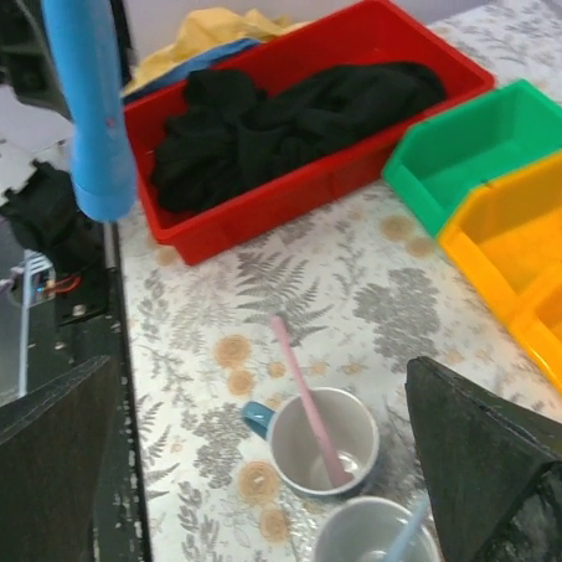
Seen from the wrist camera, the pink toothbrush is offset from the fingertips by 5.7 centimetres to the right.
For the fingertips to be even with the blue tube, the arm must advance 10.9 centimetres.
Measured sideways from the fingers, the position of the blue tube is 6.5 centimetres to the left.
